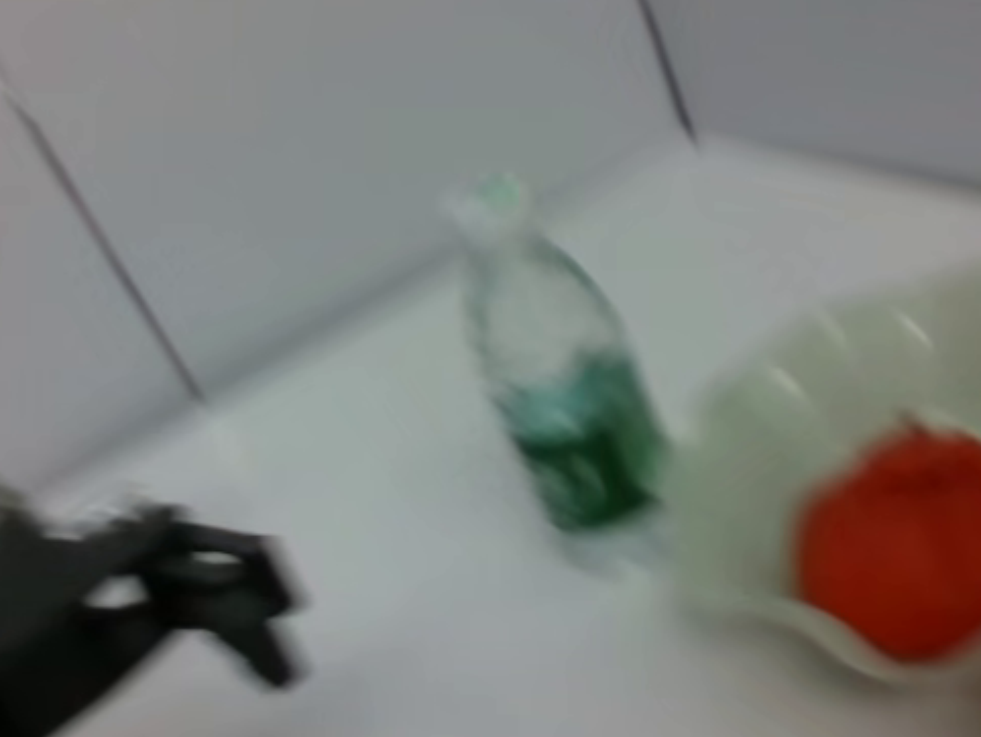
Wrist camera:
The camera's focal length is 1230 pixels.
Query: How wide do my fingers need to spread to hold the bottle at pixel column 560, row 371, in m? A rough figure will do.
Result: 0.06 m
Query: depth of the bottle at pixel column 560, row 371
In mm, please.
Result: 475 mm
